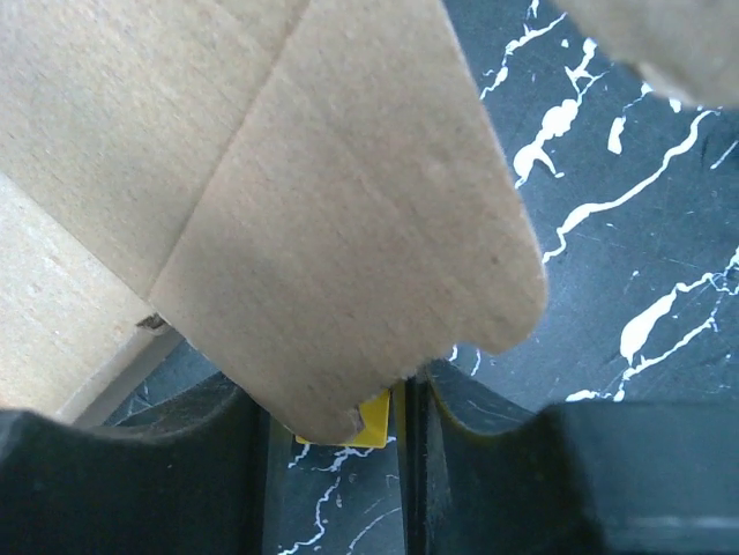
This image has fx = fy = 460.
Input: What is the range offset of the surface at (506, 45) behind the surface at (94, 118)?
Output: about 0.069 m
Input: distance camera the surface at (118, 374)
Output: about 0.154 m
Input: The surface at (381, 200) is it farther from camera than the surface at (105, 327)? Yes or no?
Output: no
Input: Give me the range from the camera to the surface at (25, 365).
Output: about 0.152 m
Input: How far away does the surface at (625, 311) sit from the point where this was shot?
Output: about 0.153 m
